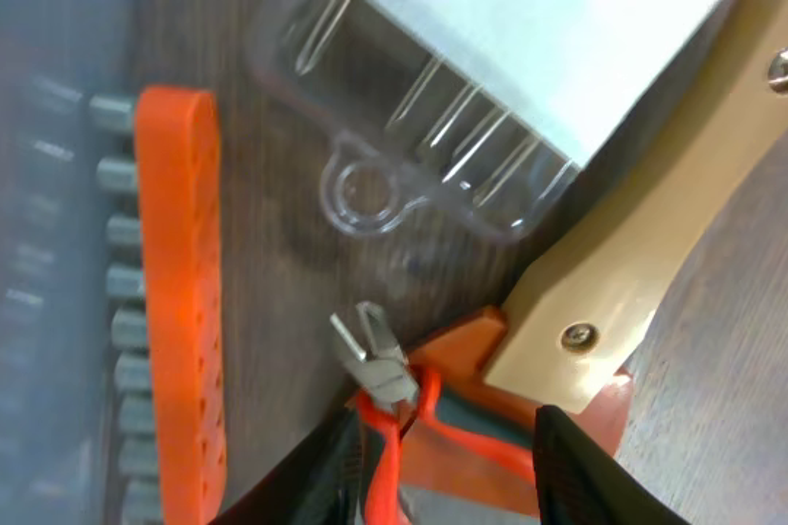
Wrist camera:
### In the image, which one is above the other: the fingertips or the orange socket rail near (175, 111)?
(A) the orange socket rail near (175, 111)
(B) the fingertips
(A)

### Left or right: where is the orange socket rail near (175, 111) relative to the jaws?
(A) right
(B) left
(B)

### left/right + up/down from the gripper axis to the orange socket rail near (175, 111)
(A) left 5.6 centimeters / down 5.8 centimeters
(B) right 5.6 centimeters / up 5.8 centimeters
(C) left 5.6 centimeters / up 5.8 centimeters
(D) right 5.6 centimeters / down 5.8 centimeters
(C)

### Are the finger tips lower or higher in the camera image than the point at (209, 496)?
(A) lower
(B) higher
(B)

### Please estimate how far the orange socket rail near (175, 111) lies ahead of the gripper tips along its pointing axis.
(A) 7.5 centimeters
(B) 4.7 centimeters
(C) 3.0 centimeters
(C)

